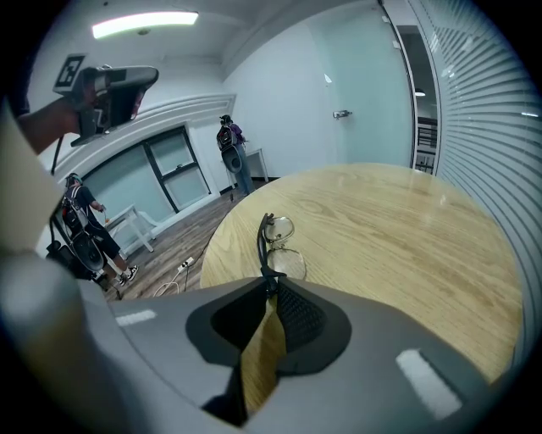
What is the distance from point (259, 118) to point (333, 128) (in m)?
1.355

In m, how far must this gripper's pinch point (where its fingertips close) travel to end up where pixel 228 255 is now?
0.093

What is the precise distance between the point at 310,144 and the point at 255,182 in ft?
5.172

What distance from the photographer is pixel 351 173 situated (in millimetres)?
321

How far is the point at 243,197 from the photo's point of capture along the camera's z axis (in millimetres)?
2360

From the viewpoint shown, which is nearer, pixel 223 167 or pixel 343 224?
pixel 343 224

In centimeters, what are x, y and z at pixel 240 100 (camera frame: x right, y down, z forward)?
(-62.0, -223.9, 195.5)

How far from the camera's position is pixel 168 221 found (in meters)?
2.239

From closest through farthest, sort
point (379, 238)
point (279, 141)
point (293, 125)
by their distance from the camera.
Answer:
point (379, 238) < point (293, 125) < point (279, 141)

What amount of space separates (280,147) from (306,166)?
574mm

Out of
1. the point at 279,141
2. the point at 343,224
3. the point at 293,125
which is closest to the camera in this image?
the point at 343,224

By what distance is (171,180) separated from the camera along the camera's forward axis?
88.50 inches

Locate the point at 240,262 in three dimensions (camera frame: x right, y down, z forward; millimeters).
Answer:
(-43, 63, 163)

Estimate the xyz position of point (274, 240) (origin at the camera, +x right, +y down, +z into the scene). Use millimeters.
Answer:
(3, 36, 182)

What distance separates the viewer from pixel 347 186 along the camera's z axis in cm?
26.0

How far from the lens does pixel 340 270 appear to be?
0.119 m

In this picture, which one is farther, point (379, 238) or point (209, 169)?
point (209, 169)

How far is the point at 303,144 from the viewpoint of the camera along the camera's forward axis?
174.7 cm

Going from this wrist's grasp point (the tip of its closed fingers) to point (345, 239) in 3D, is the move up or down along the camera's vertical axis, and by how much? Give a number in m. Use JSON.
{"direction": "up", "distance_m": 0.022}

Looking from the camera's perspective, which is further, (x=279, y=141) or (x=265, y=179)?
(x=265, y=179)

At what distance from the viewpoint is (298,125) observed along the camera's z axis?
5.288 feet

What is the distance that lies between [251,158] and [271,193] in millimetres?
2722

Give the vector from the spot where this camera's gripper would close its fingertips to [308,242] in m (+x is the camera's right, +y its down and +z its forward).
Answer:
(0.055, -0.017, 0.057)

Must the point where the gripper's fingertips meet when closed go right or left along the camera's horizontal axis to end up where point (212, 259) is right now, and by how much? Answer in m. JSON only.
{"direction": "left", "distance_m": 0.085}

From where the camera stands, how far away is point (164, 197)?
7.319 feet

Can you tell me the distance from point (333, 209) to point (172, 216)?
320.2 centimetres

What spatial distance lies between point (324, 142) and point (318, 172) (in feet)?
4.944
